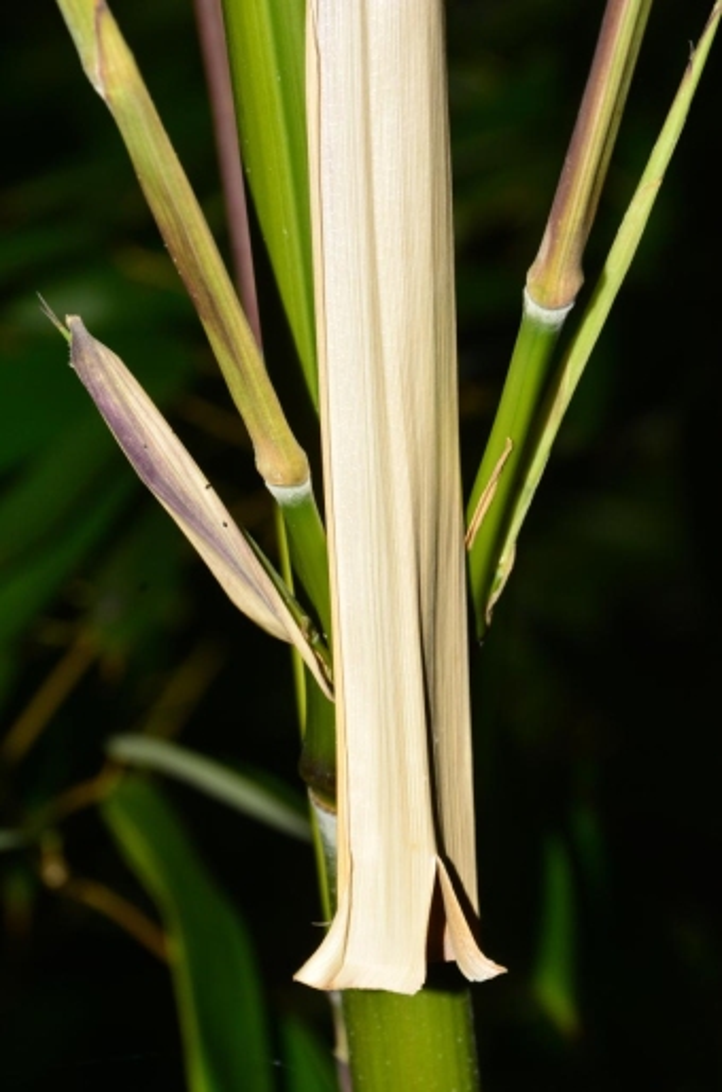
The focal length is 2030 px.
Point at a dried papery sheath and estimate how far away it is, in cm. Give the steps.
Location: (183, 491)
Edges: (69, 317), (328, 691)
Apparent size = √((328 − 69)² + (691 − 317)²) = 455 px
Actual size ≈ 5.2 cm
Distance from the camera = focal length × actual size ÷ apparent size = 2030 × 5.2 ÷ 455 = 23.2 cm
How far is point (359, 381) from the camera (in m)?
0.219
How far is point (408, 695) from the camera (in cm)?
23.1
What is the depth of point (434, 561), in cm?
23.1
